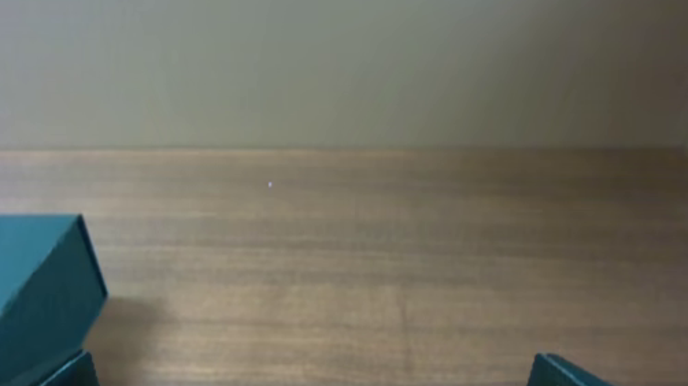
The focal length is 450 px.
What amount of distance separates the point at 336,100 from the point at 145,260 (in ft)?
1.07

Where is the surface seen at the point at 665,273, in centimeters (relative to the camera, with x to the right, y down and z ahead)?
(28.8, 7.3, 41.4)

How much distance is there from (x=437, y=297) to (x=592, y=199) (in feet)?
0.89

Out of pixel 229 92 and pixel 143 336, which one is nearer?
pixel 143 336

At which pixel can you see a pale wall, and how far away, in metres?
[318,48], 0.567 metres

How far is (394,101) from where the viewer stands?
1.996 feet

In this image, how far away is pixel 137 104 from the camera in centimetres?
58.6

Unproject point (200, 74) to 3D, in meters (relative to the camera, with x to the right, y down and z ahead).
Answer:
(-0.187, -0.154, 0.572)

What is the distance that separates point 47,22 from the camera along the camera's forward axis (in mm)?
528

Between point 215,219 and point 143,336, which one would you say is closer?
point 143,336

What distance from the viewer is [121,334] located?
32.0 centimetres

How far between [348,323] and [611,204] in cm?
35.9

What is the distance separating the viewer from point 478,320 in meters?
0.35

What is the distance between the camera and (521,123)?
2.083ft

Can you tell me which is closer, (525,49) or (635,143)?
(525,49)

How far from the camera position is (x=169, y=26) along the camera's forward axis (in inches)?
21.29

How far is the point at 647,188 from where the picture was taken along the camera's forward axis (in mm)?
558

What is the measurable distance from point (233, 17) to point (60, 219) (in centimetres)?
33.8
